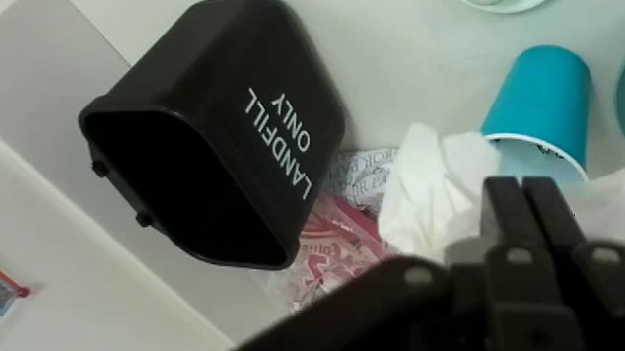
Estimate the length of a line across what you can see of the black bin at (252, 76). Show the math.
True size ≈ 18.6 cm
Edge pixels: (150, 48), (308, 214)
Apparent size = √((308 - 150)² + (214 - 48)²) = 229 px
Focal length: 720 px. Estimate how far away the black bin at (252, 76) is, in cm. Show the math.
Depth = focal length · true size / apparent size = 720 · 18.6 / 229 = 58.5 cm
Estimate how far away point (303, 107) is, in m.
0.63
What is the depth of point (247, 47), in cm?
56.4
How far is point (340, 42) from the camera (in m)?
0.62
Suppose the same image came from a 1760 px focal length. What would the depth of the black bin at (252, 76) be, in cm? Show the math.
Depth = focal length · true size / apparent size = 1760 · 18.6 / 229 = 143.0 cm
